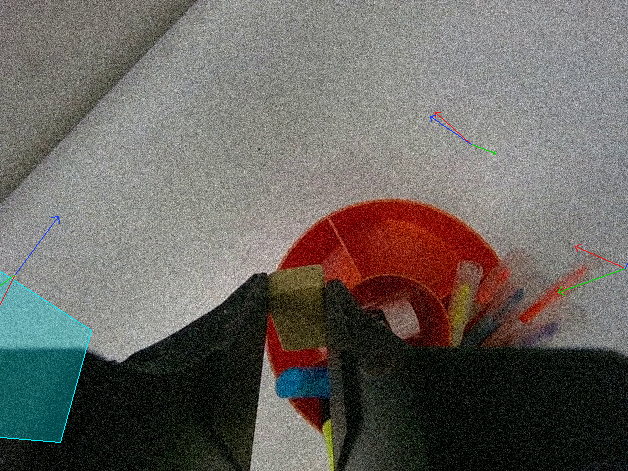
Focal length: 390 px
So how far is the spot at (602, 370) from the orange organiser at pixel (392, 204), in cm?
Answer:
The distance is about 20.3 cm.
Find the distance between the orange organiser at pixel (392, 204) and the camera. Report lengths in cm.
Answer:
Roughly 23.2 cm from the viewpoint.
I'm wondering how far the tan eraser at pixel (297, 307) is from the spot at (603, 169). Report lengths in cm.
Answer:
About 29.5 cm, straight-line.
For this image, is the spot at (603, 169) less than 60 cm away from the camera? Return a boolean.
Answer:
true
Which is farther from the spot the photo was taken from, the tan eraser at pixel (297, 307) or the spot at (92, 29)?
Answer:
The farther one is the spot at (92, 29).
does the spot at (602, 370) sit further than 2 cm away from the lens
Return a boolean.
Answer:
true
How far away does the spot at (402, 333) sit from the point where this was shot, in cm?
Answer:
Around 20.5 cm.
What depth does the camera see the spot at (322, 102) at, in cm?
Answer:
Roughly 33.7 cm.
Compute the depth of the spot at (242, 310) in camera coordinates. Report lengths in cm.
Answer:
It's roughly 10.5 cm from the lens.
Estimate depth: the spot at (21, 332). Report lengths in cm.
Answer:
It's 36.3 cm away.
